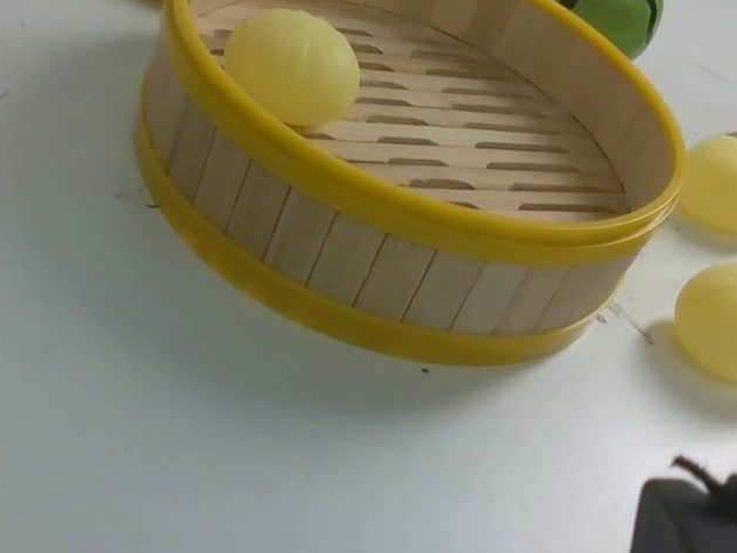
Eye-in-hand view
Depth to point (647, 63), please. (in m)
~0.689 m
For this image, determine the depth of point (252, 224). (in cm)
~37.1 cm
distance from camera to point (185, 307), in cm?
~36.9 cm
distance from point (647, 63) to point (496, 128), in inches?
~10.4 in
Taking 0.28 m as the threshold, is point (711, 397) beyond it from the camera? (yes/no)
yes
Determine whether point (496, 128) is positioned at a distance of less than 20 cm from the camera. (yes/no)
no
